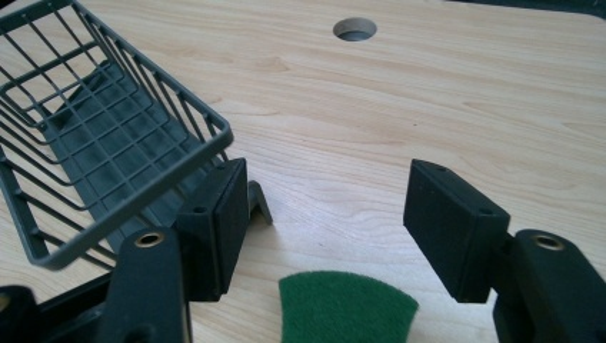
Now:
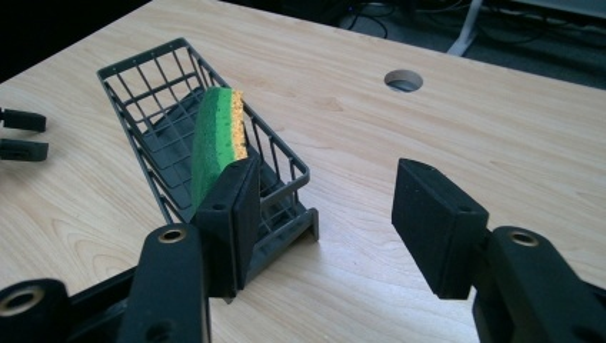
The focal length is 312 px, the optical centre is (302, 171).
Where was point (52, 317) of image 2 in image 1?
on the gripper
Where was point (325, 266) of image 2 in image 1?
[284, 254]
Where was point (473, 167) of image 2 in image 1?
[445, 112]
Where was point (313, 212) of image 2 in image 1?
[256, 187]
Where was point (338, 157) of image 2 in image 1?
[288, 123]
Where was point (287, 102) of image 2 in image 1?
[223, 68]
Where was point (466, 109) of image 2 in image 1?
[428, 50]
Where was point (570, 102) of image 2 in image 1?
[539, 29]
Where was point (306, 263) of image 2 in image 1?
[260, 254]
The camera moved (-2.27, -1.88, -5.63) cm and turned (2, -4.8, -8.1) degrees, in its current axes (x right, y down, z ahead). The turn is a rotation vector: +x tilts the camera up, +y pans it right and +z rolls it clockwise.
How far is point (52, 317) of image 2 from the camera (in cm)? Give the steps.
In image 1: it moves with the camera, so can't triangulate
Depth ≈ 5.3 cm
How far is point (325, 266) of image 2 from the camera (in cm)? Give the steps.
In image 1: (284, 254)
Lens distortion: small
Corrected for the turn = (284, 254) rotated by (-2, 4.8, 8.1) degrees = (298, 264)
Disparity in x = 298 - 325 = -27 px
Pixels from centre = 298 - 302 = -4 px
Depth = (focal length · move right - pixels from centre · move ahead) / disparity = (312 · (-2.27) - (-4) · (-5.63)) / (-27) = (-708.24 - 22.52) / (-27) = -730.76 / (-27) = 27.1 cm
